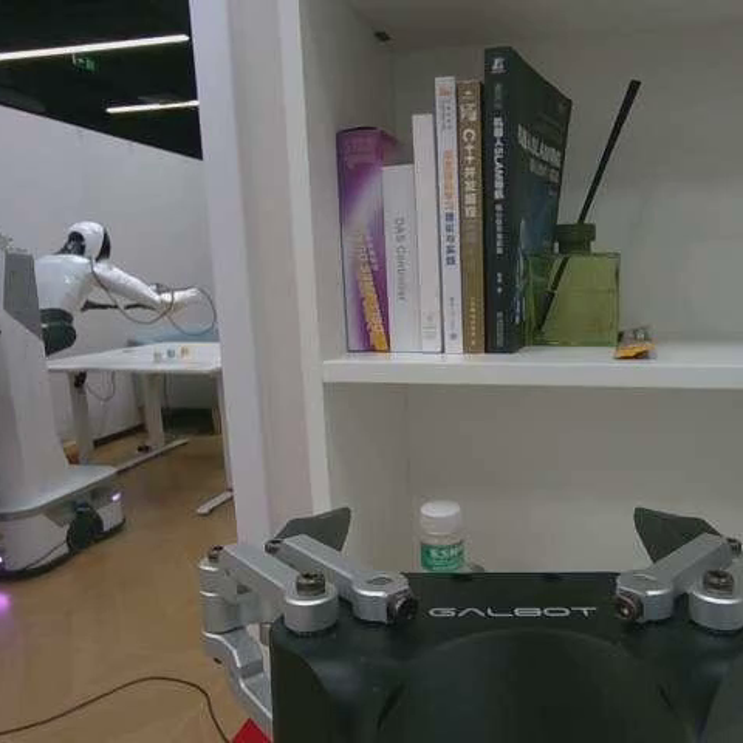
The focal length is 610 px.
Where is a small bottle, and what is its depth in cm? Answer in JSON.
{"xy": [440, 517], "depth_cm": 55.8}
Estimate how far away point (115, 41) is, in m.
5.82
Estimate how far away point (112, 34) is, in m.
5.77
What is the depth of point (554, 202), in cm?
67.4
